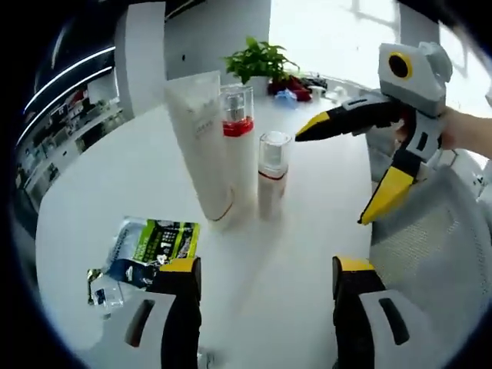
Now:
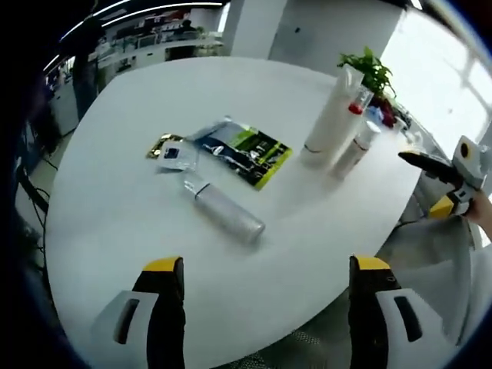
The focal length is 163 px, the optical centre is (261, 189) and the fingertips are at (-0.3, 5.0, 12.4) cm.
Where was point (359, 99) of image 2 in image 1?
[236, 110]
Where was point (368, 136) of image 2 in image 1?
[274, 156]
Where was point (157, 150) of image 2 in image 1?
[91, 295]
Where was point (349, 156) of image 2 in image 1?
[266, 195]
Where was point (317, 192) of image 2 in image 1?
[256, 253]
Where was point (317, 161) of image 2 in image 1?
[234, 216]
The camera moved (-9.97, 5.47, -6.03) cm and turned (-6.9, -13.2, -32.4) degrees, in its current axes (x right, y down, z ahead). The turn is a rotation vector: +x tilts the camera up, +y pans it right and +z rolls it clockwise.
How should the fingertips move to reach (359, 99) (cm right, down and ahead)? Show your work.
Same point in image 1: (236, 110)
Lens distortion: too large to triangulate
Depth ~ 20.0 cm
Right of the camera ~ 15.9 cm
Down from the camera ~ -14.6 cm
Offset = (right, down, depth) - fingertips = (15.9, -14.6, 20.0) - (-0.3, 5.0, 12.4) = (16.2, -19.6, 7.6) cm
Would the fingertips close on that exact spot? no
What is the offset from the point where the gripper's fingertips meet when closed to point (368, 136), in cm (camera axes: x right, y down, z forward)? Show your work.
Same point in image 1: (274, 156)
Lens distortion: too large to triangulate
Depth ~ 20.5 cm
Right of the camera ~ 16.7 cm
Down from the camera ~ -8.3 cm
Offset = (right, down, depth) - fingertips = (16.7, -8.3, 20.5) - (-0.3, 5.0, 12.4) = (17.0, -13.3, 8.1) cm
Would the fingertips close on that exact spot? no
